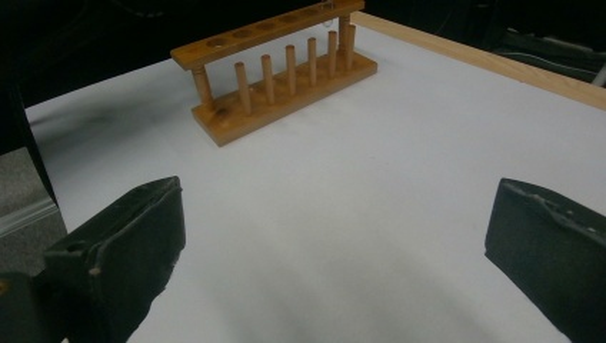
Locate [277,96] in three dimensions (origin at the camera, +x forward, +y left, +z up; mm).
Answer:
(366, 29, 88)

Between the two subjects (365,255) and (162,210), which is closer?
(162,210)

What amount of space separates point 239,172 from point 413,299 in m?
0.186

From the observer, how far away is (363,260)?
0.754 feet

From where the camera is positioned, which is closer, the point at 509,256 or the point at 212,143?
the point at 509,256

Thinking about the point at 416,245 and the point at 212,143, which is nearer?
the point at 416,245

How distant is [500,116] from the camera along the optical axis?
34.4cm

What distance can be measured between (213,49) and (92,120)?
19.3 centimetres

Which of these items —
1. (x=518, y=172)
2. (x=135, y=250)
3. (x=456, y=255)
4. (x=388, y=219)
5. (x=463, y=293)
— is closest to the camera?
(x=135, y=250)

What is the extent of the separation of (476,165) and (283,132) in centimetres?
19.6

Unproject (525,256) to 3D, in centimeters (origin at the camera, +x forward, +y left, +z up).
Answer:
(7.4, -5.4, -2.1)

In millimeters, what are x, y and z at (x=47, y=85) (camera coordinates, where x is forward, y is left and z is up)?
(438, 362, 122)

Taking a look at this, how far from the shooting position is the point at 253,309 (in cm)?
20.9

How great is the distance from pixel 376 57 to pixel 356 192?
266 mm

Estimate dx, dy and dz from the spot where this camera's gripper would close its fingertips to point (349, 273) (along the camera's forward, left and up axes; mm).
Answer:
(111, -25, -67)

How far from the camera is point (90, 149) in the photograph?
1.110 ft

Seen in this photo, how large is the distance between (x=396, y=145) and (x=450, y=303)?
162 millimetres

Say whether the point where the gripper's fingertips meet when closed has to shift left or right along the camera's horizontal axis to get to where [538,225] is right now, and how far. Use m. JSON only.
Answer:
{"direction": "right", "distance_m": 0.045}

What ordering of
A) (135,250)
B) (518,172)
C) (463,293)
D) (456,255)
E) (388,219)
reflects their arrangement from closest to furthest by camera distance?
(135,250) → (463,293) → (456,255) → (388,219) → (518,172)

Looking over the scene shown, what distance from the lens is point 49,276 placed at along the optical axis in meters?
0.056

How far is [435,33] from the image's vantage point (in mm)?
1435

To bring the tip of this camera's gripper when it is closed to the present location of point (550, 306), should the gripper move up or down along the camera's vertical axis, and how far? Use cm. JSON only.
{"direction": "down", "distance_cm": 2.4}

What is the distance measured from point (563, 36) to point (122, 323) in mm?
2380

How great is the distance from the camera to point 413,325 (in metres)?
0.197

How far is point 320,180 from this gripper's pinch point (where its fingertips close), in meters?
0.177

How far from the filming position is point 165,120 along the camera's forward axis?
0.369 meters

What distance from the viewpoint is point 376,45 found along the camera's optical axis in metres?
0.488
